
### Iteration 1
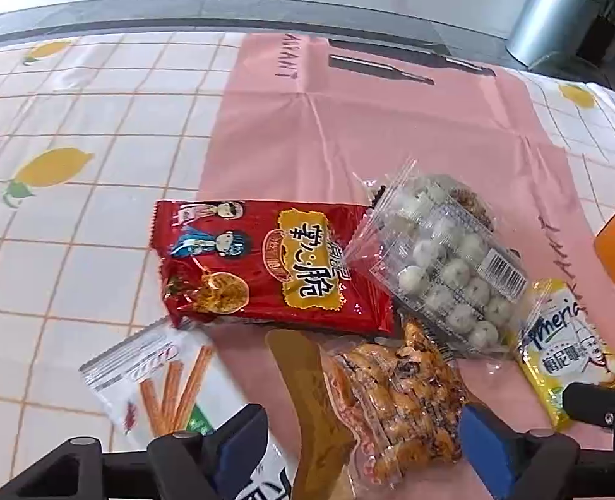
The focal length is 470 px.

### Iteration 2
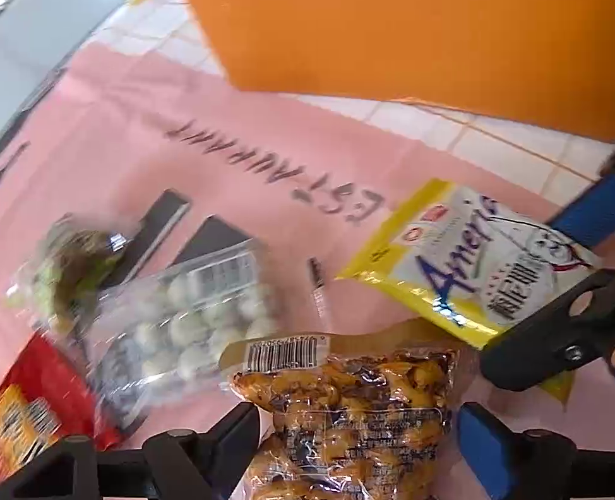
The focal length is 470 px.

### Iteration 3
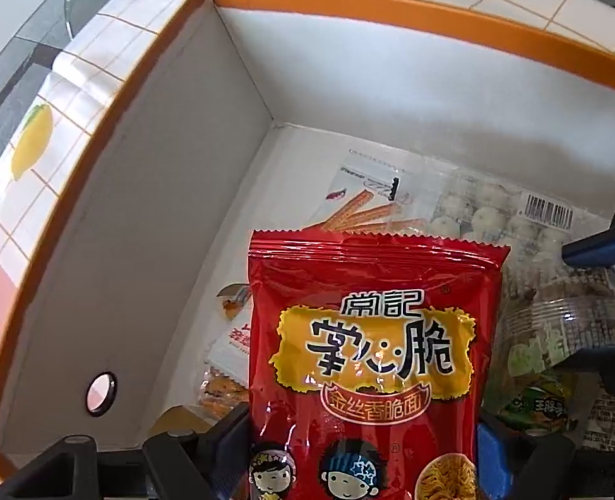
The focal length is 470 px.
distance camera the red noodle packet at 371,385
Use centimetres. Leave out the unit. 12.8
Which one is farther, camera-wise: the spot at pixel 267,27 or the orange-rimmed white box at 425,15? spot at pixel 267,27
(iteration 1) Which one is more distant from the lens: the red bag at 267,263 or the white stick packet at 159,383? red bag
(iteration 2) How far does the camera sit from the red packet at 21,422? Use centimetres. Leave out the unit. 18.6
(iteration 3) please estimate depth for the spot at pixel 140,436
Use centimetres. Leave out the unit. 23.6
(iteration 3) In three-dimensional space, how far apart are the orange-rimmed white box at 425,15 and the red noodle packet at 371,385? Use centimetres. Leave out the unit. 13.0
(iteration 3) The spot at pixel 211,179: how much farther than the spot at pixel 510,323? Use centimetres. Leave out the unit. 8.6
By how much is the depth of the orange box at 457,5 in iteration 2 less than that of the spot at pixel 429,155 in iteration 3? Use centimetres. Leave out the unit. 8.1
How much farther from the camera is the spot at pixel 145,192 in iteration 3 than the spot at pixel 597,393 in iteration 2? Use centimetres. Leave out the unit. 5.7
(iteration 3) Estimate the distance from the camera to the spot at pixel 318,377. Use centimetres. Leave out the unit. 13.2
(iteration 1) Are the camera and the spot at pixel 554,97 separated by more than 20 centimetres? Yes
